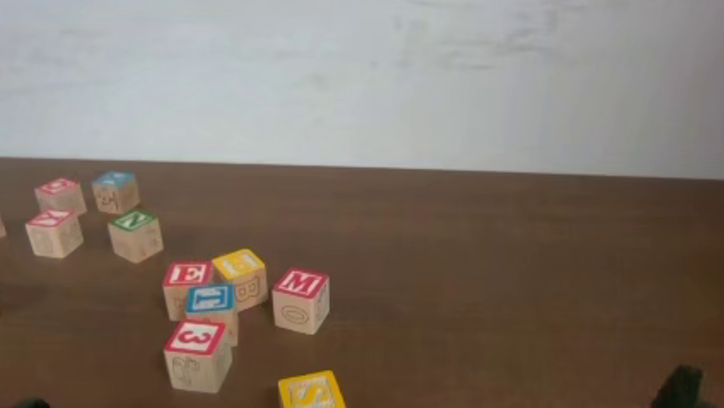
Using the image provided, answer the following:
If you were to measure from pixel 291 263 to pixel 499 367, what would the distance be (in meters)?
0.187

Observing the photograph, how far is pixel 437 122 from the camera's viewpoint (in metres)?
0.607

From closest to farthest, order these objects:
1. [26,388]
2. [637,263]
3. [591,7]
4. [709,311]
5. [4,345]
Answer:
1. [26,388]
2. [4,345]
3. [709,311]
4. [637,263]
5. [591,7]

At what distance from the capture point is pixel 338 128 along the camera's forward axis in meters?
0.616

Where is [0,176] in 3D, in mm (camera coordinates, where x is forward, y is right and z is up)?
(605, -411, 31)

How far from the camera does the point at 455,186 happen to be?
59.0 cm

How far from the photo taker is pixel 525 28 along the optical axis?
0.560 metres

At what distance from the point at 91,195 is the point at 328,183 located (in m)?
0.249

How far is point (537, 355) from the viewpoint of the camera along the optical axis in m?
0.362

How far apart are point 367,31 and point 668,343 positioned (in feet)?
1.263

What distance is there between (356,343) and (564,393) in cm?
13.1

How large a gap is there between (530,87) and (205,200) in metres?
0.352

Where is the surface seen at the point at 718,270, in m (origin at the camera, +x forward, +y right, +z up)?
(0.457, 0.285, -0.054)

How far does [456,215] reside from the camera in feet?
1.754

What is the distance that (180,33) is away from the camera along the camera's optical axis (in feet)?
1.901

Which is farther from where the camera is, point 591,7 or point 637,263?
point 591,7

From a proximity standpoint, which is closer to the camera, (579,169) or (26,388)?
(26,388)

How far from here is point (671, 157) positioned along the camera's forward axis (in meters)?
0.610

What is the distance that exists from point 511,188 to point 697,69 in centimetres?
21.0

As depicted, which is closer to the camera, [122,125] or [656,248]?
[656,248]

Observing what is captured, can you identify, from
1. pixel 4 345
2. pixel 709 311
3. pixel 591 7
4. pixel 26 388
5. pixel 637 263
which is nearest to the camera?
pixel 26 388

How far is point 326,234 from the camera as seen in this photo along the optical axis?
1.631ft

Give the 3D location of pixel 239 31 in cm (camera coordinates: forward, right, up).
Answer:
(57.5, -12.7, 17.8)
